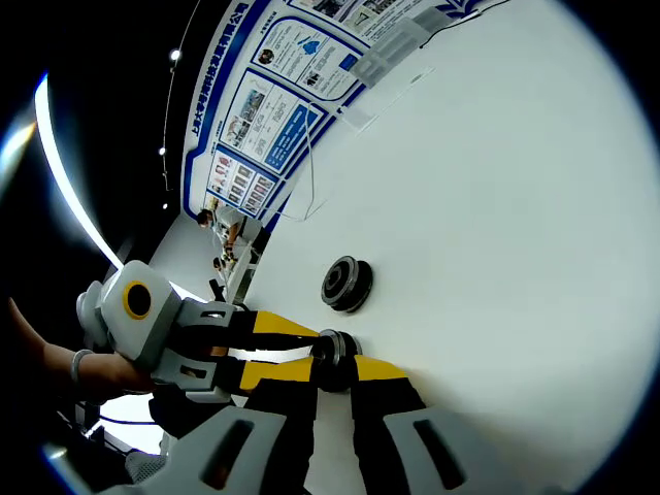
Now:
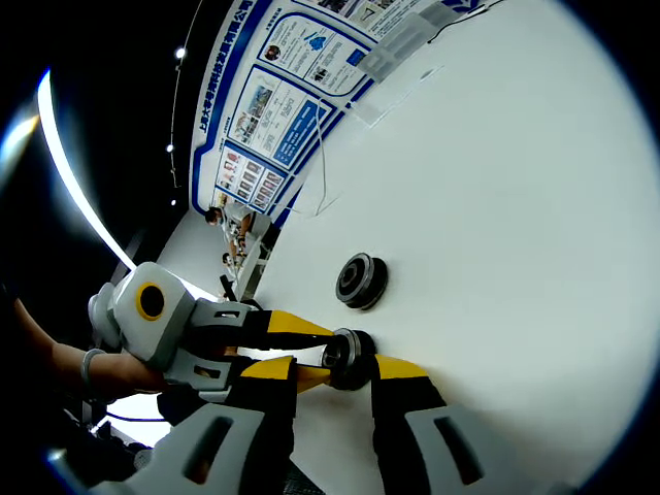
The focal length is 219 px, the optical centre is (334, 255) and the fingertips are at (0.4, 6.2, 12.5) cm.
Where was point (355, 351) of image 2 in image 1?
[339, 352]
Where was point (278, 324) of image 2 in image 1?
[264, 324]
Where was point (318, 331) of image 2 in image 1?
[303, 332]
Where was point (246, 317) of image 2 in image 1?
[232, 317]
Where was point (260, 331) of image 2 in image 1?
[245, 331]
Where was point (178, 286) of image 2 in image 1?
[165, 285]
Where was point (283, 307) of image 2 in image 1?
[269, 309]
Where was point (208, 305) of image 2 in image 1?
[195, 305]
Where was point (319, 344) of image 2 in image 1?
[304, 345]
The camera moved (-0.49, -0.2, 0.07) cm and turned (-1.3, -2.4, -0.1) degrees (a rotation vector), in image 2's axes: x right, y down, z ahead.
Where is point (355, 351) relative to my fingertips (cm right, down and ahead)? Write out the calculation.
Match in image 1: (339, 352)
Lens distortion: small
Without the rotation = (339, 352) rotated by (1.3, 2.4, 0.1) degrees = (348, 346)
Shift in x = 348 - 355 = -7 px, too small to triangulate
Depth by eye ≈ 12.1 cm
Right of the camera ≈ 1.3 cm
Down from the camera ≈ 5.7 cm
From the fingertips = (right, down, depth) - fingertips = (1.3, 5.7, 12.1) - (0.4, 6.2, 12.5) = (0.9, -0.5, -0.4) cm
Between the fingers? yes
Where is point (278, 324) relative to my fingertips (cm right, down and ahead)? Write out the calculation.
Match in image 1: (264, 324)
Lens distortion: small
Without the rotation = (264, 324) rotated by (1.3, 2.4, 0.1) degrees = (274, 318)
Shift in y = 318 - 324 = -6 px, too small to triangulate
Depth by eye ≈ 14.3 cm
Right of the camera ≈ -3.8 cm
Down from the camera ≈ 4.8 cm
From the fingertips = (right, down, depth) - fingertips = (-3.8, 4.8, 14.3) - (0.4, 6.2, 12.5) = (-4.2, -1.4, 1.8) cm
Between the fingers? no
